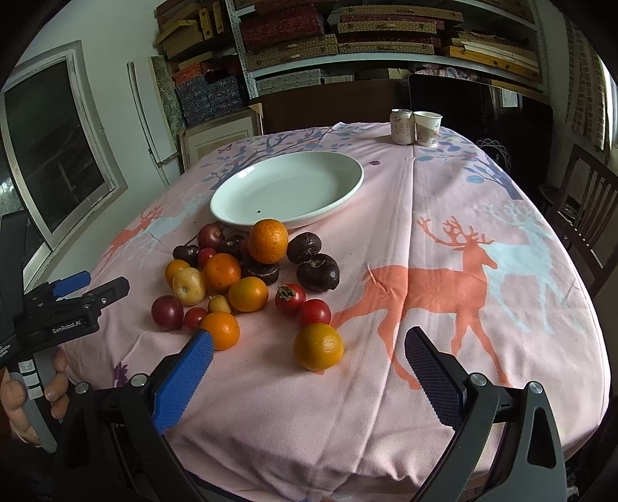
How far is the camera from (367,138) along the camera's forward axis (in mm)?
587

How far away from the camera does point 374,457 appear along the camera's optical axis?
0.113m

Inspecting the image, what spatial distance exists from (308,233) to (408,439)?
215 mm

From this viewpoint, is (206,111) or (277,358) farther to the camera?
(206,111)

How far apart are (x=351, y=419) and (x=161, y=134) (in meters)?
1.840

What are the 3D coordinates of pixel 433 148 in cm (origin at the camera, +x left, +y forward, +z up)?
(-29.8, 47.5, 27.8)

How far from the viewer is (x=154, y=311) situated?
213 millimetres

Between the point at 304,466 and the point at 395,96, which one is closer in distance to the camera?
the point at 304,466

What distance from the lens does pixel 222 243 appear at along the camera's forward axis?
305 mm

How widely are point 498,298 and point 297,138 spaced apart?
683 mm

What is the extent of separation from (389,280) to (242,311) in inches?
5.89

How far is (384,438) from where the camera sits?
0.403 ft

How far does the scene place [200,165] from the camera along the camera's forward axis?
66.4 cm

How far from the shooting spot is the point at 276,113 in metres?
1.220

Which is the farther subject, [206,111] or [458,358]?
[206,111]

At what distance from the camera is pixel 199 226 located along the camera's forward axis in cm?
38.9

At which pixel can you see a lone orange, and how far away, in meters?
[318, 346], 0.163 meters

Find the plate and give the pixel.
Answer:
(348,193)

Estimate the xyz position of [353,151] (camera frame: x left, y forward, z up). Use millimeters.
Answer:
(-102, 518, 266)
